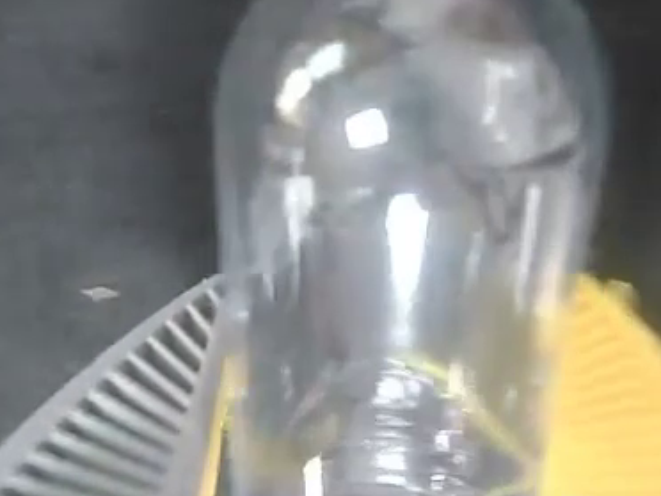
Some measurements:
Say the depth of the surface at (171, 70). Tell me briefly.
The scene depth at the surface at (171, 70) is 11.2 centimeters.
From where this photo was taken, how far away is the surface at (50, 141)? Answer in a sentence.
Measured from the camera, the surface at (50, 141) is 11.9 centimeters away.
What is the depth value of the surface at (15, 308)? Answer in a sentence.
As far as I can tell, the surface at (15, 308) is 13.4 centimeters from the camera.
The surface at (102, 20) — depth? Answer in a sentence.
The distance from the camera to the surface at (102, 20) is 10.8 centimeters.
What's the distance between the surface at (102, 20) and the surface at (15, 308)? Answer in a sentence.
The surface at (102, 20) and the surface at (15, 308) are 5.2 centimeters apart.
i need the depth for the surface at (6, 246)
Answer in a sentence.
Measured from the camera, the surface at (6, 246) is 12.8 centimeters away.
